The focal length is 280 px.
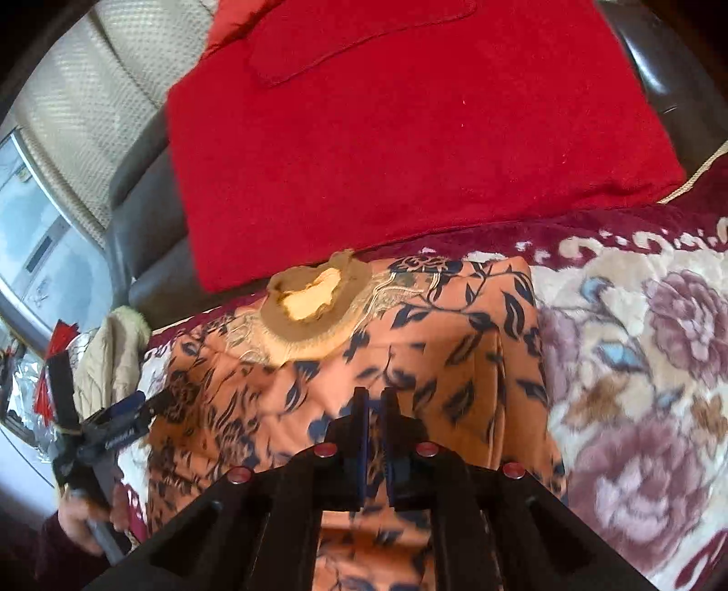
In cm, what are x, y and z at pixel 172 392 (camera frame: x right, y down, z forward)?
(-26.1, 9.6, 29.7)

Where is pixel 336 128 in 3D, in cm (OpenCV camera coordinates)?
(-4.4, -26.0, 31.3)

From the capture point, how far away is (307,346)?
262 millimetres

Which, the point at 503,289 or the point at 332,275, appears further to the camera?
the point at 332,275

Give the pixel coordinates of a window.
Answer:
[41, 254]

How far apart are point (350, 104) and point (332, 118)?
0.033 metres

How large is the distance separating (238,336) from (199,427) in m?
0.123

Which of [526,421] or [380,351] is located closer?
[526,421]

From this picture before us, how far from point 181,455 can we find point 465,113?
52.0cm

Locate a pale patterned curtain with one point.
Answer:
[77,91]

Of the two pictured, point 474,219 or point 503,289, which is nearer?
point 503,289

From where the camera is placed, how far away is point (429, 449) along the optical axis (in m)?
0.077

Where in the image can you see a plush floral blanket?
(637, 363)

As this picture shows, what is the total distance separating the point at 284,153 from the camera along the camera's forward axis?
347 millimetres

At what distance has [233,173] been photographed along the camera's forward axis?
0.376m

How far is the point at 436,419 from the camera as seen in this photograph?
0.148 metres

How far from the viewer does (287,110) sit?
1.051 ft

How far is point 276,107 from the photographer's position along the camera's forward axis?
0.322 metres

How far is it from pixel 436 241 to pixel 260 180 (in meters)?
0.283

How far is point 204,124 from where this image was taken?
0.353m
